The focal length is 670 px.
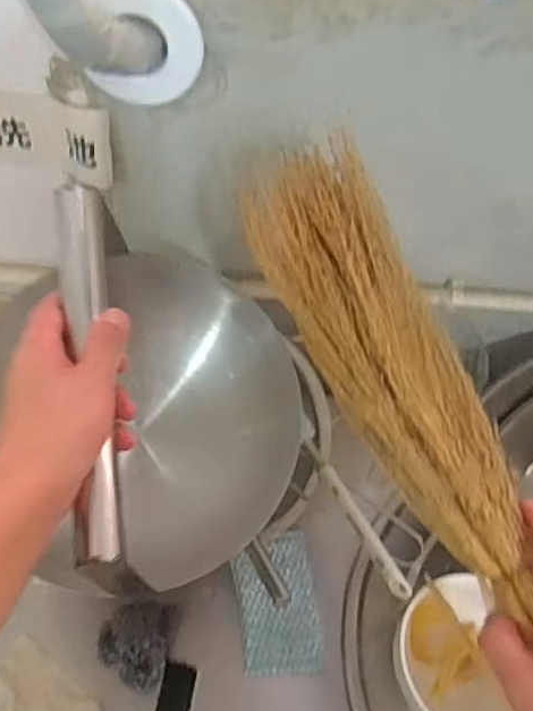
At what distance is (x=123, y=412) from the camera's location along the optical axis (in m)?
0.426

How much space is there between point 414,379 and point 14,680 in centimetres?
49.9

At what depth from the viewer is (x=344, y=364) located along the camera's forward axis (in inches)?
19.01

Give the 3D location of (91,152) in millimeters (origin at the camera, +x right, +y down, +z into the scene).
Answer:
(-163, -181, 618)

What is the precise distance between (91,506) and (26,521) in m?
0.061

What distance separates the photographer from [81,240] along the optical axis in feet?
1.472

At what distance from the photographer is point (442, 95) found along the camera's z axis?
598 millimetres

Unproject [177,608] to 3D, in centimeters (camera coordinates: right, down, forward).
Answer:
(-9.8, 27.6, 70.0)

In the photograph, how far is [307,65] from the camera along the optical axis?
56.6 centimetres

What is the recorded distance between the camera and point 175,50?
54.5cm

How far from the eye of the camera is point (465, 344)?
2.418 ft

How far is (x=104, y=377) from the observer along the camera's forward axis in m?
0.391

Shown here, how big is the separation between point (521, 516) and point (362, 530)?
0.227 meters

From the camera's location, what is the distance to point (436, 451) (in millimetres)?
463

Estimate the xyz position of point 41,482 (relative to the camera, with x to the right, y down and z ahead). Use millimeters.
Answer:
(-120, 68, 341)

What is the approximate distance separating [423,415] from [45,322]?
0.849 ft

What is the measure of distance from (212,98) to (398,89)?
0.506 feet
